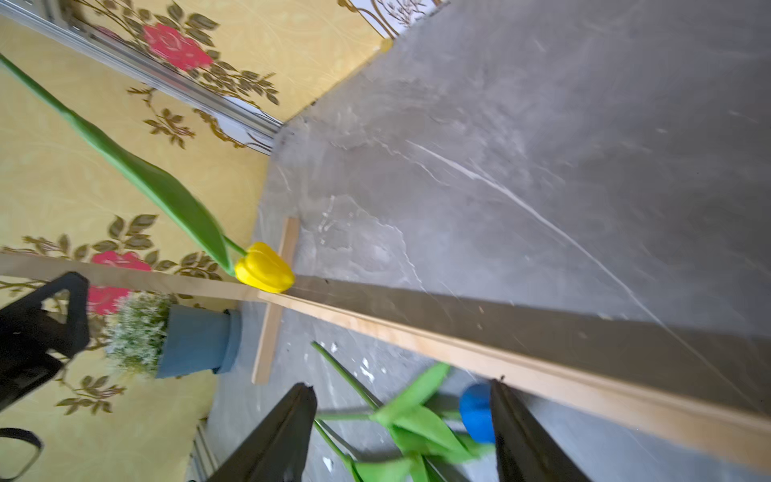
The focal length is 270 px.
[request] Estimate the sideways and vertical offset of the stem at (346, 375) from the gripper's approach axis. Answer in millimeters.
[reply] 58 mm to the left, 190 mm down
